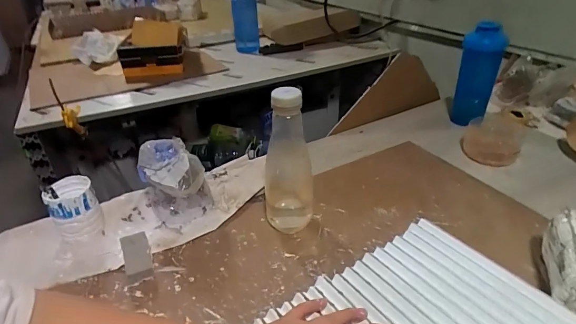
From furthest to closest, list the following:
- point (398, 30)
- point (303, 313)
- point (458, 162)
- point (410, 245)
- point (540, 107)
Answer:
point (398, 30) → point (540, 107) → point (458, 162) → point (410, 245) → point (303, 313)

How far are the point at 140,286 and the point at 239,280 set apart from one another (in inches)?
5.42

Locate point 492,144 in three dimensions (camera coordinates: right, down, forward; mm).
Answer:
(408, -35, 708)

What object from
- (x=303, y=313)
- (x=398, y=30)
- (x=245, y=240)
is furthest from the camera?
(x=398, y=30)

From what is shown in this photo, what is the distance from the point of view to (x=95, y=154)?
1.53 meters

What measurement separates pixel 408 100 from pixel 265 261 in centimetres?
57.6

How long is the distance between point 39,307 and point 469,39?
0.84 metres

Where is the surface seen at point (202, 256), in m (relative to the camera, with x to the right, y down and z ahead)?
(-0.128, 0.142, 0.534)

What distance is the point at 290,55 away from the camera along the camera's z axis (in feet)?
5.38

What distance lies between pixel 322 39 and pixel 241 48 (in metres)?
0.49

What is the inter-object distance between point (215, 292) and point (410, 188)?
0.37 metres

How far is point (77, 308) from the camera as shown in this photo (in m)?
0.29

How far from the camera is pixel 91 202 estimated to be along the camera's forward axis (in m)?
0.56

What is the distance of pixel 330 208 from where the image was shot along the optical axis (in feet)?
2.03

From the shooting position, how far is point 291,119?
0.48 m

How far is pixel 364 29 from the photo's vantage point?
4.591 feet

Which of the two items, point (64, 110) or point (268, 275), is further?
point (64, 110)

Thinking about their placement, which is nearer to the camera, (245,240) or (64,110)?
(245,240)

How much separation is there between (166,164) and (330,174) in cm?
31.0

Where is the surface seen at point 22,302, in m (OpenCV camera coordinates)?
(-0.203, 0.108, 0.272)

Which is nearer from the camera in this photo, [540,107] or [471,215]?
[471,215]

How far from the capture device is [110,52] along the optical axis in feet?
5.72

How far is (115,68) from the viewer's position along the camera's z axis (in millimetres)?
1519
